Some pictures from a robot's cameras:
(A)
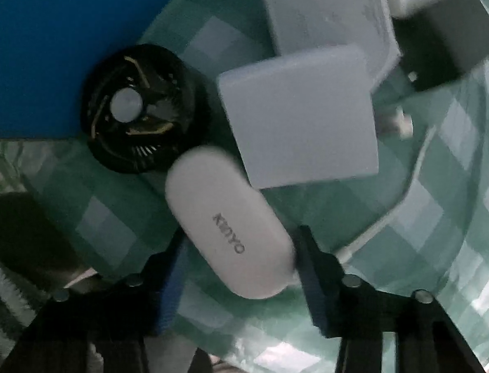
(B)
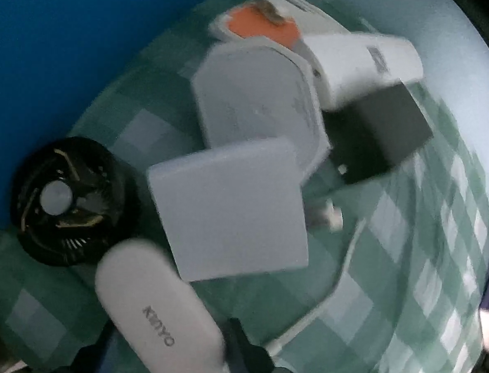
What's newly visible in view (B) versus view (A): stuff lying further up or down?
up

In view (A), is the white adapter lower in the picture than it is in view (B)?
no

